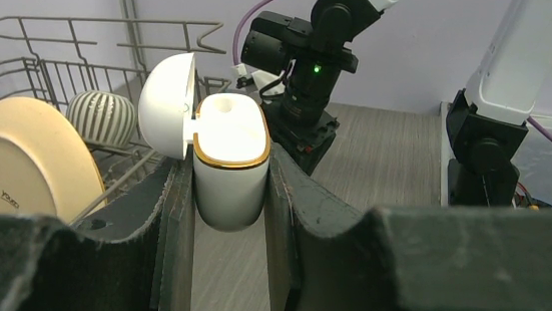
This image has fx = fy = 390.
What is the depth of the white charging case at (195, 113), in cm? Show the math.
Actual size: about 5.4 cm
Edge pixels: (159, 64), (262, 205)
Apparent size = sqrt((262 - 159)^2 + (205 - 64)^2) = 175 px
Distance = focal length * actual size / apparent size = 390 * 5.4 / 175 = 12.0 cm
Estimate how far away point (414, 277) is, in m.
0.03
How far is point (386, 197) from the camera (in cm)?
54.0
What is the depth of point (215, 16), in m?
0.90
